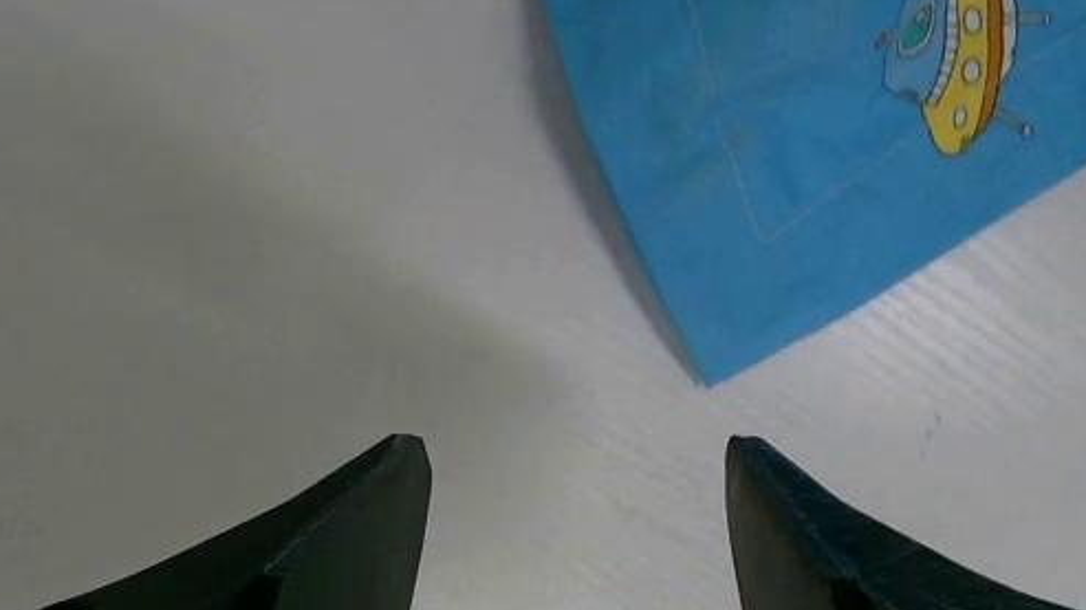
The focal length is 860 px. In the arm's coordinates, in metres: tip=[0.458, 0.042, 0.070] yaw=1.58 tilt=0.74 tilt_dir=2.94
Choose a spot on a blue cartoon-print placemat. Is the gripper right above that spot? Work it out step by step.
Blue cartoon-print placemat: at (886, 62)
Spot straight below the gripper: (538, 392)
Error right in the image ~ 0.079 m
Error up in the image ~ 0.073 m
Image right, in the arm's axes = (cos(yaw), sin(yaw)) = (cos(1.58), sin(1.58)) = (-0.009, 1.000)
Image up, in the arm's axes = (-sin(yaw), cos(yaw)) = (-1.000, -0.009)
Move = error right * image right + error up * image up = 0.079 * (-0.009, 1.000) + 0.073 * (-1.000, -0.009) = (-0.074, 0.078) m
Target = tip + move = (0.458, 0.042) + (-0.074, 0.078) = (0.384, 0.120) m
Length of the move = sqrt((-0.074)**2 + 0.078**2) = 0.108 m
Lined up (within 0.02 m)? 0.108 >= 0.02, so no
